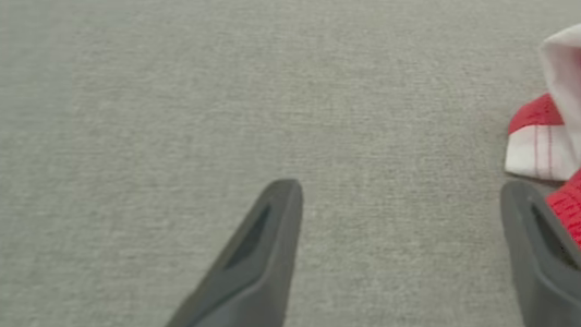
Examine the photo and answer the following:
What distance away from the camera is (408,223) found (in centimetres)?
18.2

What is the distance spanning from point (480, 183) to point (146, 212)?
0.12m

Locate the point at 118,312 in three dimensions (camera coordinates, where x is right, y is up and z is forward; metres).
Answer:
(-0.047, -0.042, 0.166)

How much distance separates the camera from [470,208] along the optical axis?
186mm

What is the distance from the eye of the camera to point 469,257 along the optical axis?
0.562 ft

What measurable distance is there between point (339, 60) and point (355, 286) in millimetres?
130

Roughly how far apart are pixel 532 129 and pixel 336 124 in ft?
0.27

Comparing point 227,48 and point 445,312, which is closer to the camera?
point 445,312

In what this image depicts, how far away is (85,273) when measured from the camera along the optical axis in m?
0.18

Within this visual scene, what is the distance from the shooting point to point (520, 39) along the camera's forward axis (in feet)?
0.92

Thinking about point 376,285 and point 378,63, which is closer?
point 376,285

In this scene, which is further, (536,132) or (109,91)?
(109,91)

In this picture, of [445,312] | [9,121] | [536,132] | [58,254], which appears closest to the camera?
[445,312]

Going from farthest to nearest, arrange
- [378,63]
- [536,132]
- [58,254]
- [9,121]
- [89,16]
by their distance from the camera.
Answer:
[89,16], [378,63], [9,121], [536,132], [58,254]

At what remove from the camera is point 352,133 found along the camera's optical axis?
219 millimetres

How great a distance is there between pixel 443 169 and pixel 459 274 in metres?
0.05

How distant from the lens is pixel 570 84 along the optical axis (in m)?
0.17

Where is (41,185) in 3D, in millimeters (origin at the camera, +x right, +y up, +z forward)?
(-81, -7, 204)

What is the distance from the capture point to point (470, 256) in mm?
171

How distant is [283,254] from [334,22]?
0.728ft

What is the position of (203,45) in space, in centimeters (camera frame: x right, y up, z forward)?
(-4.0, 5.7, 27.5)

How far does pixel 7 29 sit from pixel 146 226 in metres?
0.15

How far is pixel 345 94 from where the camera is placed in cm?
24.0
